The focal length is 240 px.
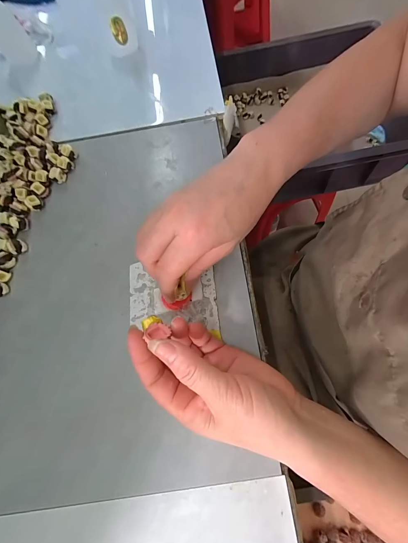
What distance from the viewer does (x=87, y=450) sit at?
20.8cm

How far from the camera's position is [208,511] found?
0.179 m

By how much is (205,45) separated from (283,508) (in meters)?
0.527

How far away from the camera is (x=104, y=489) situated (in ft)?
0.645

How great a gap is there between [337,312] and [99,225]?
0.904 ft

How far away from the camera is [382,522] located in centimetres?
15.2

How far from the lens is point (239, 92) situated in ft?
2.520

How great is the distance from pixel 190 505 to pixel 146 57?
0.532 metres

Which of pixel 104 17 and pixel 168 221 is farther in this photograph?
pixel 104 17

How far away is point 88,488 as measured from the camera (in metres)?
0.198

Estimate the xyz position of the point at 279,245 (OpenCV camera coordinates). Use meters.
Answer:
(0.142, -0.041, 0.435)

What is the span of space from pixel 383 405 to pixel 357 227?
15.4 centimetres

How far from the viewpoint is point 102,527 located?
0.186 metres

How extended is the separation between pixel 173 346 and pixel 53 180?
27.1 cm

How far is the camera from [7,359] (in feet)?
0.812

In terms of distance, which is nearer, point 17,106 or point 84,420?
point 84,420

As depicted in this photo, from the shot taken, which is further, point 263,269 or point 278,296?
point 263,269

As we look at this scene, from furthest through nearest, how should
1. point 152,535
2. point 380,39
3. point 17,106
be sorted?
1. point 17,106
2. point 380,39
3. point 152,535

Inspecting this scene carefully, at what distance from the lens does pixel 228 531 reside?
0.561 ft

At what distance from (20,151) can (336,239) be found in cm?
38.6

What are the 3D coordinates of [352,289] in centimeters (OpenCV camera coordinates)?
(14.1, 1.9, 21.3)

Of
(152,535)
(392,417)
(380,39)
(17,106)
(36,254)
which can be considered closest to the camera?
(392,417)

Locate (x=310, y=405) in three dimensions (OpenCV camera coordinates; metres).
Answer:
(0.088, 0.112, 0.177)
